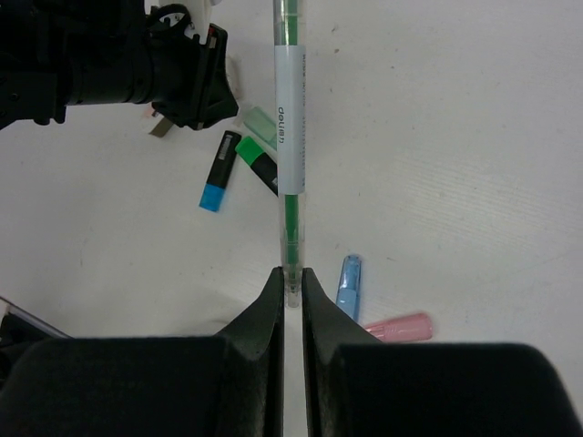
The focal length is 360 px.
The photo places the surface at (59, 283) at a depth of 56.2 centimeters.
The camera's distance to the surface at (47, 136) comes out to 57.9 centimeters.
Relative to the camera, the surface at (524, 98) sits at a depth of 36.2 centimeters.
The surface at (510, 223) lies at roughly 36.3 centimeters from the camera.
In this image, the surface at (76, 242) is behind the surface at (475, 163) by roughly 17.8 centimeters.
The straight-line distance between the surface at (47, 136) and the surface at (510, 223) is 67.8 centimeters.
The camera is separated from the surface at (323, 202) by 42.7 centimeters.
